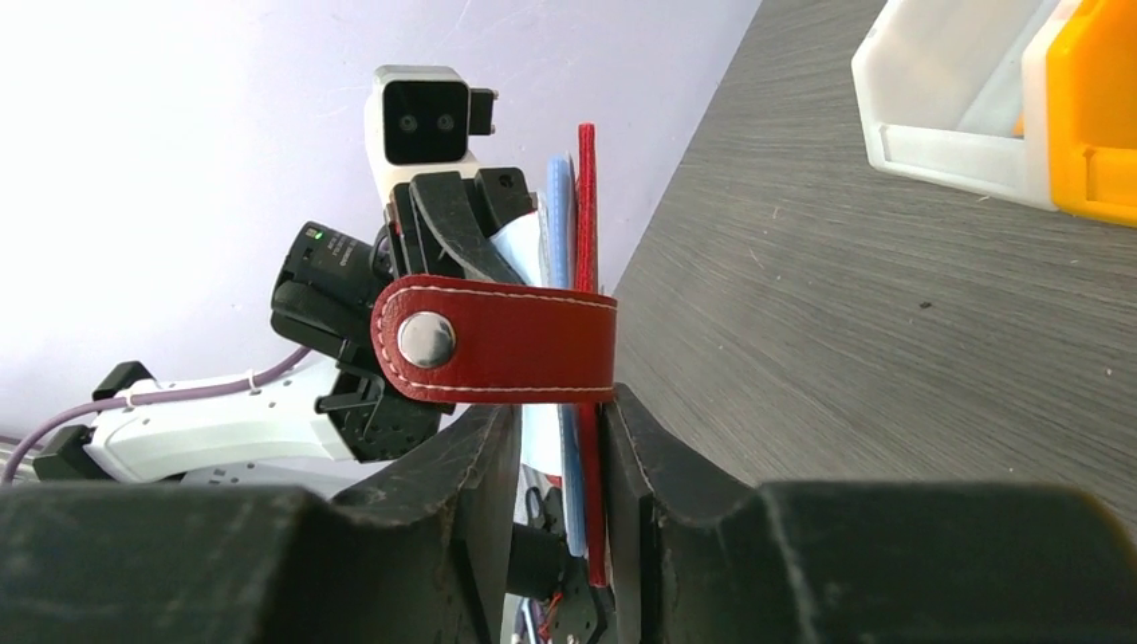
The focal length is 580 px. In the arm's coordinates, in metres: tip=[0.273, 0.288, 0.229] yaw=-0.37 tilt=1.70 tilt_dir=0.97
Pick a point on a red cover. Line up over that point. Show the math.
Red cover: at (586, 412)
Where the gripper would land: (1061, 612)
Offset right in the picture ≈ 0.015 m (measured parallel to the ground, though from here the point appears left of the landing spot)
Offset up in the picture ≈ -0.023 m (measured parallel to the ground, though from here the point appears above the landing spot)
Picture right, in the arm's axes = (cos(yaw), sin(yaw)) = (cos(-0.37), sin(-0.37)) = (0.932, -0.362)
Picture up, in the arm's axes = (-sin(yaw), cos(yaw)) = (0.362, 0.932)
Move = offset right × picture right + offset up × picture up = 0.015 × (0.932, -0.362) + (-0.023) × (0.362, 0.932) = (0.006, -0.027) m
Goal = tip + move = (0.273, 0.288) + (0.006, -0.027) = (0.279, 0.261) m
Length of the move = √(0.006² + (-0.027)²) = 0.028 m
Already lined up (within 0.02 m)? 0.028 ≥ 0.02, so no
